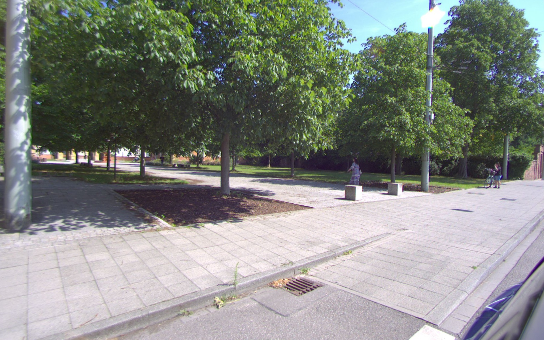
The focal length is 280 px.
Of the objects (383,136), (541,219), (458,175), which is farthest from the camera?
(458,175)

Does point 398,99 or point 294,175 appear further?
point 294,175

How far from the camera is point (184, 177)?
54.7 ft

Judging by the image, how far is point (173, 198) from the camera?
809cm

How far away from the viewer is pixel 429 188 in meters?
15.8

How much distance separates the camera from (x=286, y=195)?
10.3 metres

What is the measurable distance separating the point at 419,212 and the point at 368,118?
676 cm

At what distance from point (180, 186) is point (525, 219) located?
452 inches

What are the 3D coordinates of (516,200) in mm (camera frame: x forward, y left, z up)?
(11590, -10206, -1329)

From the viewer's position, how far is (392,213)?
25.3 feet

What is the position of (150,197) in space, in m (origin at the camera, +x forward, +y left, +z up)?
(8.34, 3.50, -0.87)

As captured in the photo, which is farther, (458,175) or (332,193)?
(458,175)

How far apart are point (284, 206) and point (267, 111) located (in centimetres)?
298

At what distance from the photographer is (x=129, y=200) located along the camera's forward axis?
25.7 ft

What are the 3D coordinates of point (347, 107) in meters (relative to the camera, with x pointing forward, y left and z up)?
(18.11, -5.10, 3.65)

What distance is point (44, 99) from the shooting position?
6145 millimetres

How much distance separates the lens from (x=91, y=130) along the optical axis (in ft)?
39.1

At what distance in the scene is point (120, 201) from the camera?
7.65 meters

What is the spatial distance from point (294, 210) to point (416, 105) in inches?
408

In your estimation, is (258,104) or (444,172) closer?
(258,104)

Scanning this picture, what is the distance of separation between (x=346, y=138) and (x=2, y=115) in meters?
17.7

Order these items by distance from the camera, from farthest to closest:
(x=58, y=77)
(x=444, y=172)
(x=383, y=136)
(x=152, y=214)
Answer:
(x=444, y=172) → (x=383, y=136) → (x=152, y=214) → (x=58, y=77)

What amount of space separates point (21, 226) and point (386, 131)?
508 inches
